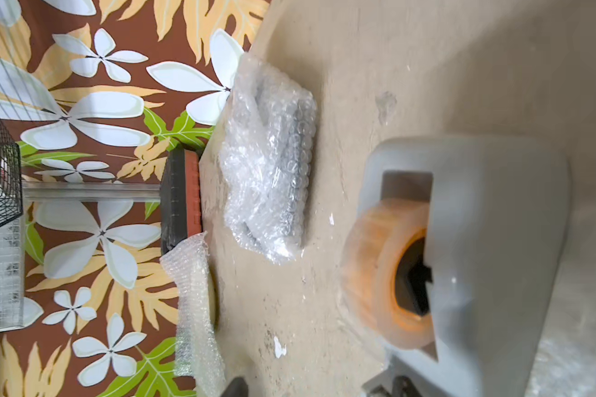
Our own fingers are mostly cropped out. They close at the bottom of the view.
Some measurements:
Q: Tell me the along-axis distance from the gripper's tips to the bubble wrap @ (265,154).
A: About 0.167 m, forward only.
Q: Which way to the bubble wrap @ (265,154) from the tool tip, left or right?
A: Left for the bubble wrap @ (265,154).
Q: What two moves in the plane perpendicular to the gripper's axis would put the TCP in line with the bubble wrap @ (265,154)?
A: It's 0.040 m to the left and 0.026 m up.
